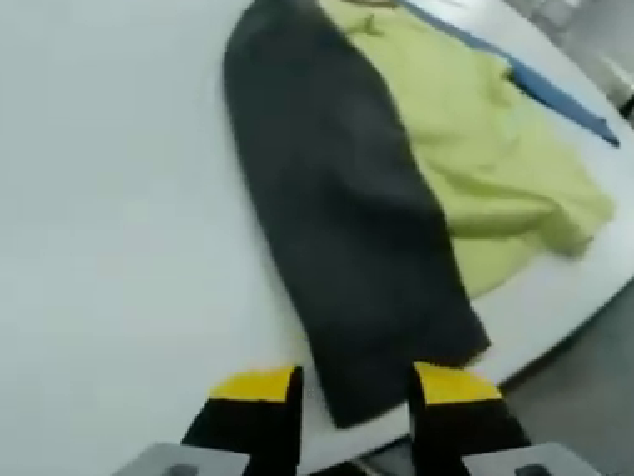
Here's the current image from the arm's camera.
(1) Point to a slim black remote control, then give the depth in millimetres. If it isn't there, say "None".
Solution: None
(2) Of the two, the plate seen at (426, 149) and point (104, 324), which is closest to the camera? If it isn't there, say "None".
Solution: None
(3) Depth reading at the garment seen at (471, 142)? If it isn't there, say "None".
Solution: about 240mm
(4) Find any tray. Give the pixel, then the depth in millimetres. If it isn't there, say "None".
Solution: None
